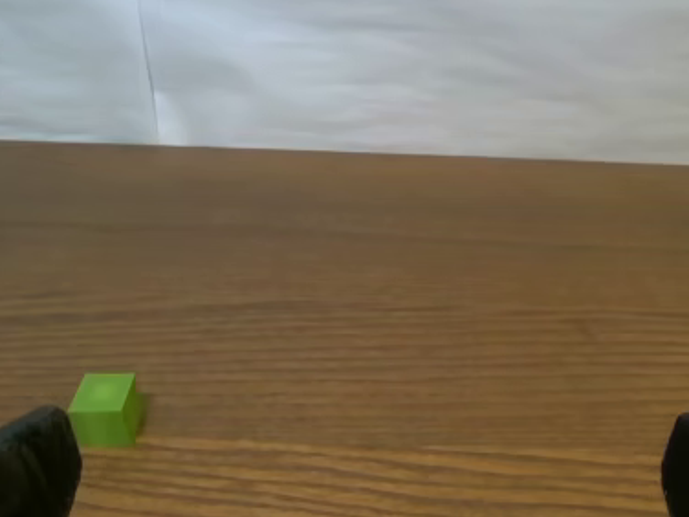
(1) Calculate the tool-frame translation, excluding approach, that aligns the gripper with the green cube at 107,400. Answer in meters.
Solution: left by 0.135, down by 0.133
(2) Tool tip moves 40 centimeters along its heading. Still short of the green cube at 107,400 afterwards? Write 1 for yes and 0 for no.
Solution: 0
